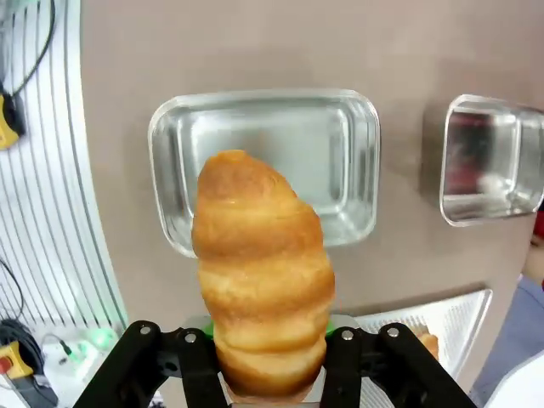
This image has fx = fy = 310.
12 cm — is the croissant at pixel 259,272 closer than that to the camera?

yes

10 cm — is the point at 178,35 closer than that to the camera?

no

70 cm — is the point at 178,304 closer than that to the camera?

yes

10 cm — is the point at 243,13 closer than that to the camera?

no

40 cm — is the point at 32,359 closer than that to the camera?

no

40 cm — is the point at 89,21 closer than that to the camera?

yes

